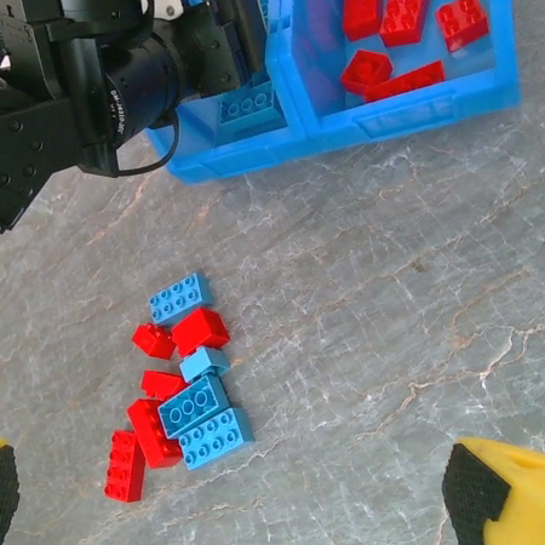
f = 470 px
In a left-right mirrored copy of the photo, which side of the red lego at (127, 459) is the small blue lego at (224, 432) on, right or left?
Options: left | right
left
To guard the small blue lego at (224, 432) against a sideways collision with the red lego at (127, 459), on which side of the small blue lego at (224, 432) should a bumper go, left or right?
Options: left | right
left
